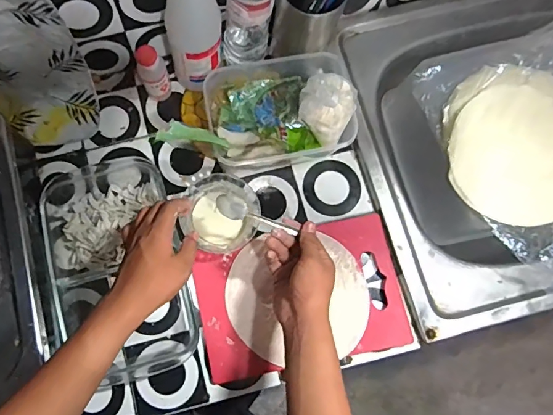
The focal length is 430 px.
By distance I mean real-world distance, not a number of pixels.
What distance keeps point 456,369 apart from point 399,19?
1.121m

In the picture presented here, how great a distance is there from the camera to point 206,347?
0.581 metres

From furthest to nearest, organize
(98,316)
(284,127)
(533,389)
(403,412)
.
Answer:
(533,389) > (403,412) > (284,127) > (98,316)

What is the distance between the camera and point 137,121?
0.653 m

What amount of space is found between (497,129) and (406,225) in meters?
0.178

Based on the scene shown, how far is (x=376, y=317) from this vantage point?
2.019 feet

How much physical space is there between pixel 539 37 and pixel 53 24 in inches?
26.25

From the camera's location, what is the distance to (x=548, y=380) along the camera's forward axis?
1500mm

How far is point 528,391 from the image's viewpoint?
1.489 m

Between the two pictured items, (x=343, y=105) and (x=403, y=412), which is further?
(x=403, y=412)

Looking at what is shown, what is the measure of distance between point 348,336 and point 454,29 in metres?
0.527

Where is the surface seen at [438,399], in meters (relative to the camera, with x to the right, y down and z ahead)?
(0.490, 0.597, 1.397)

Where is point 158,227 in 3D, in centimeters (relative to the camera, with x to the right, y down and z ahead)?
(-13.0, 2.2, 45.3)

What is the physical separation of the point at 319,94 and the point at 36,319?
42.0cm

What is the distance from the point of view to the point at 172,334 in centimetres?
57.9

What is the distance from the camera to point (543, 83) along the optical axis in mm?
658

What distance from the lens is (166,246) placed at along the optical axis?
0.451m

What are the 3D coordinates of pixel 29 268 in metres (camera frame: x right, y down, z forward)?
(-0.297, 0.074, 0.481)

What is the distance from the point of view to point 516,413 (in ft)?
4.822

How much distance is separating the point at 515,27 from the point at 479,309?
0.477 m

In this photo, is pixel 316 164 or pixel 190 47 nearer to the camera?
pixel 190 47

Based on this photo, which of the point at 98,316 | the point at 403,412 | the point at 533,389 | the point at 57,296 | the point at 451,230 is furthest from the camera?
the point at 533,389

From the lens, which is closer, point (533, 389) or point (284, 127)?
point (284, 127)
